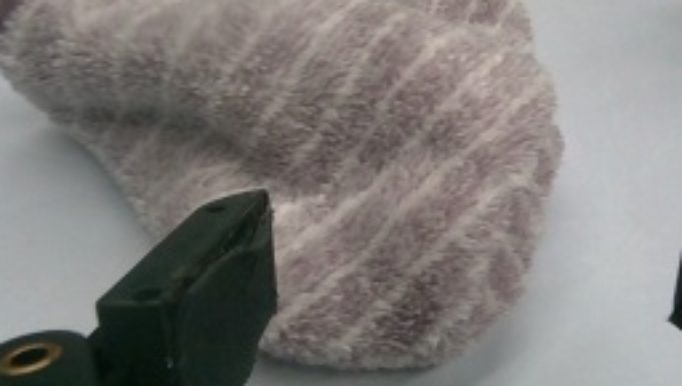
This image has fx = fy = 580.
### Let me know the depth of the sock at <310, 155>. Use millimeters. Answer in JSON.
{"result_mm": 158}

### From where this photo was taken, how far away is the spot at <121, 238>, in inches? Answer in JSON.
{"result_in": 7.1}

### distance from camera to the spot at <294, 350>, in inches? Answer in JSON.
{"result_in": 5.7}

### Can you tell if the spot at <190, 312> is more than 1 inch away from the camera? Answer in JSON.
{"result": true}

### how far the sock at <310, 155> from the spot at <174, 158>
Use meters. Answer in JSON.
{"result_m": 0.043}

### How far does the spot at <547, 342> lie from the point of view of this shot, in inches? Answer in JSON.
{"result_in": 6.4}

